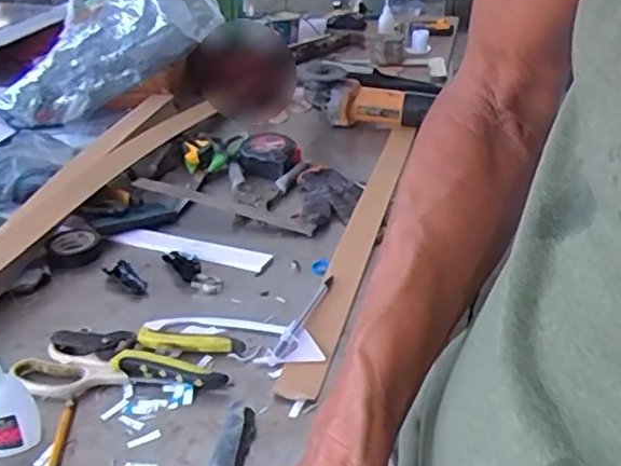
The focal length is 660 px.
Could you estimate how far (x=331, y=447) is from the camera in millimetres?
323

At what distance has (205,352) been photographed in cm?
61.5

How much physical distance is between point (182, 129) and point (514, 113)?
72.4 cm

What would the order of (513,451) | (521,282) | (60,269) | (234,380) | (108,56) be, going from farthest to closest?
(108,56), (60,269), (234,380), (521,282), (513,451)

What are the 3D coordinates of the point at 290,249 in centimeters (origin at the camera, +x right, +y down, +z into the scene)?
(-2.3, 1.9, 77.3)

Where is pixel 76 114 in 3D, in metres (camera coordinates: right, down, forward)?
(-0.376, -0.191, 1.076)

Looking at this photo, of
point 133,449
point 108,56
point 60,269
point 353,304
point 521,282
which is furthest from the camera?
point 108,56

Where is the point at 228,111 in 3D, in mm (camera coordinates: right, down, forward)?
(-149, -220, 1197)

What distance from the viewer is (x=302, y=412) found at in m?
0.548

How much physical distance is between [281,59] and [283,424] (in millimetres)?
967

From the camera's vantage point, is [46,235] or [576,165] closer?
[576,165]

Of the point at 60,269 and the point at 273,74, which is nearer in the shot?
the point at 60,269

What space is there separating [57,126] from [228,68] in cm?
34.9

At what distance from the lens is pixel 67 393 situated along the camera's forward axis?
57.1cm

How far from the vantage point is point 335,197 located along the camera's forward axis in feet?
2.831

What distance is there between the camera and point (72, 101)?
107.8 cm

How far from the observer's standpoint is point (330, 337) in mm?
626

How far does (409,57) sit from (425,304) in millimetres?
1165

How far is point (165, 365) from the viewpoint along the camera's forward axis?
1.902 ft

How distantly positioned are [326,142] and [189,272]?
457mm

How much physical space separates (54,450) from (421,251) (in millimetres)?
340

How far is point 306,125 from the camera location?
1.158 meters

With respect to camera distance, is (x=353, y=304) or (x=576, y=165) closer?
(x=576, y=165)
